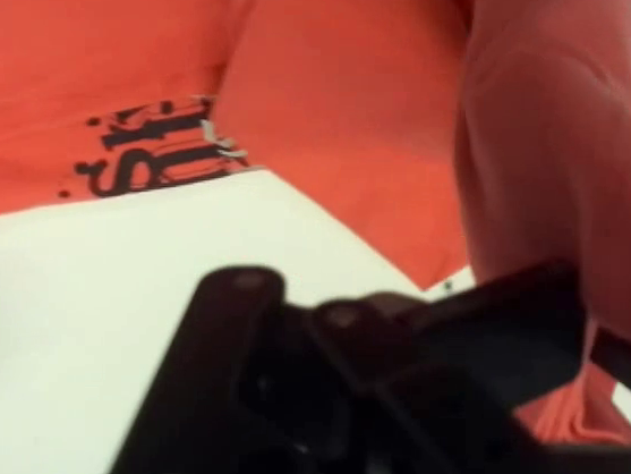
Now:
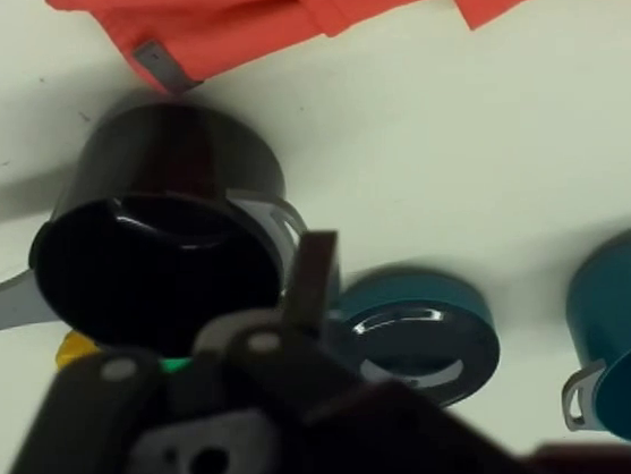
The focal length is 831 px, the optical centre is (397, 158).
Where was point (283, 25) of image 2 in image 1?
out of view
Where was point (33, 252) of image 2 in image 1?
out of view
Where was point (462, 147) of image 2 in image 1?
[126, 385]
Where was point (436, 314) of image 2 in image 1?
out of view
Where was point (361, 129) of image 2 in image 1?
out of view
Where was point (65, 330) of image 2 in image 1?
out of view
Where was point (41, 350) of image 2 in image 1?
out of view
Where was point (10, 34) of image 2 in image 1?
out of view
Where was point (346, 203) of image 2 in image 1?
out of view
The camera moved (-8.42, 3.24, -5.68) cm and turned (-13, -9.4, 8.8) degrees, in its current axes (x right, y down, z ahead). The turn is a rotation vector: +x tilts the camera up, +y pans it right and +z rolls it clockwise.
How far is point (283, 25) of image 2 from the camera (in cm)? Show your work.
Match in image 1: out of view, so can't triangulate
Depth: about 38.6 cm
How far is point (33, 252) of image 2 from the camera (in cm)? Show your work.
Match in image 1: out of view, so can't triangulate
Depth: about 37.3 cm
